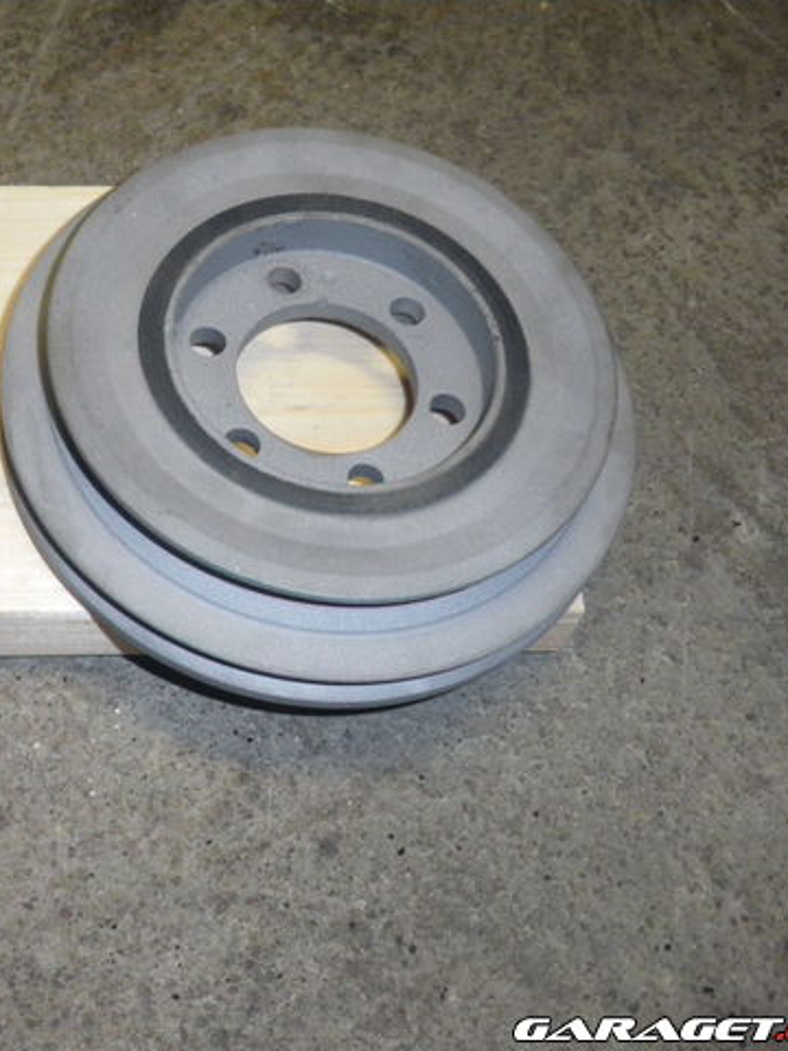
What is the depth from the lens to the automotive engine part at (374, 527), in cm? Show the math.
Opposite edges: (0, 412), (633, 412)
Physical span across the view ≈ 16.2 cm
Span in pixels = 633 - 0 = 633 px
Focal length ≈ 1460 px
Distance = focal length × physical span / span in pixels = 1460 × 16.2 / 633 = 37.4 cm
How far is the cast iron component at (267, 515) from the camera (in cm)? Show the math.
Opposite edges: (0, 412), (633, 412)
Physical span across the view ≈ 16.2 cm
Span in pixels = 633 - 0 = 633 px
Distance = focal length × physical span / span in pixels = 1460 × 16.2 / 633 = 37.4 cm
